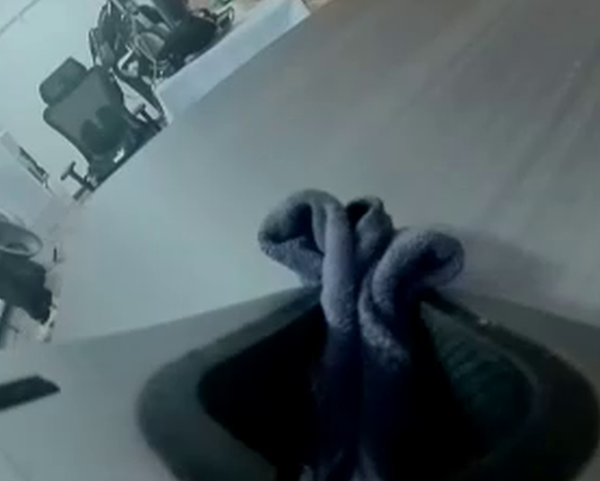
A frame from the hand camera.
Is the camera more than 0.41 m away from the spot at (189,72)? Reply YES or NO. YES
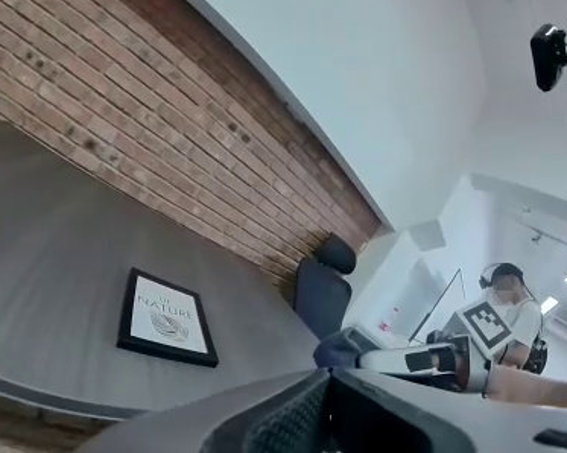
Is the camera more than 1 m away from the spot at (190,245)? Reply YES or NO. NO
